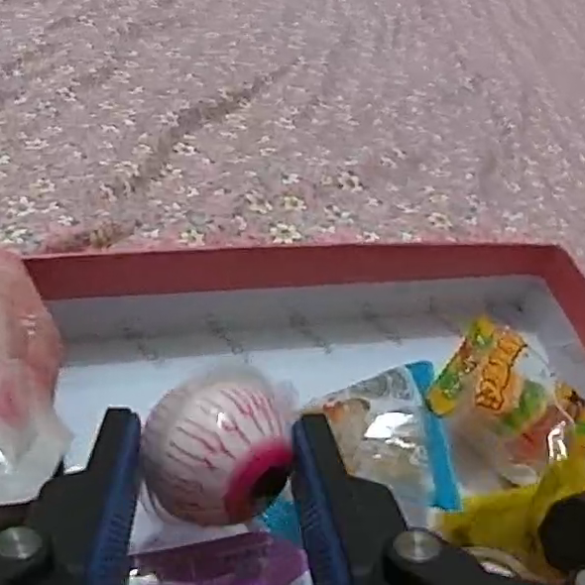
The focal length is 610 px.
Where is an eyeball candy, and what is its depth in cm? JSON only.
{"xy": [216, 443], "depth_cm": 10.4}
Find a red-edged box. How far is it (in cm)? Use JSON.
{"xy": [321, 317], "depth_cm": 19.1}
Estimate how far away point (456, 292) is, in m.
0.20
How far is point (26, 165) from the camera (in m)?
0.27
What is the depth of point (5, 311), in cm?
13.3
